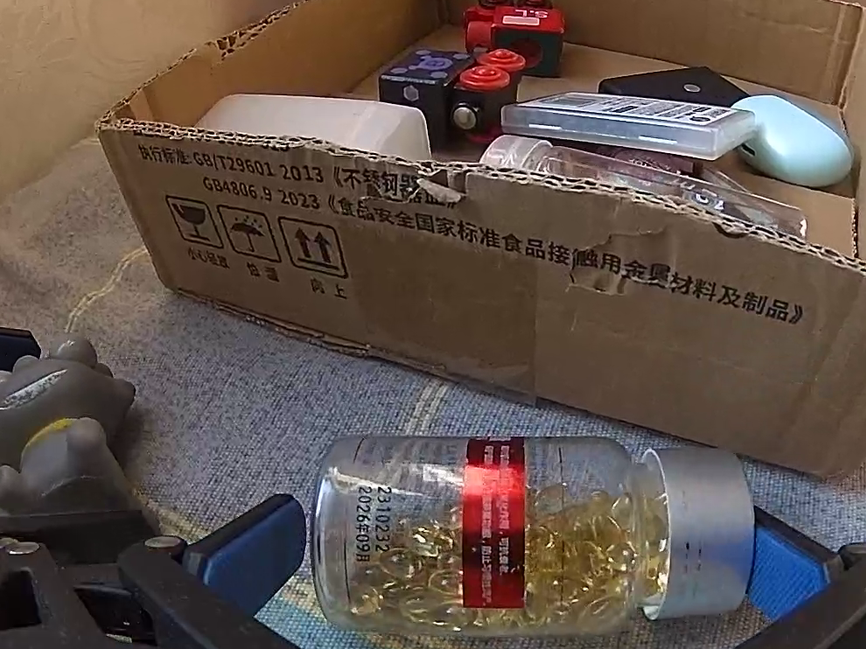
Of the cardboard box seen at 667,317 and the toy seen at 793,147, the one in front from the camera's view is the cardboard box.
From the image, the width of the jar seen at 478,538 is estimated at 3.8cm.
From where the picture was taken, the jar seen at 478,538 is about 11.2cm away.
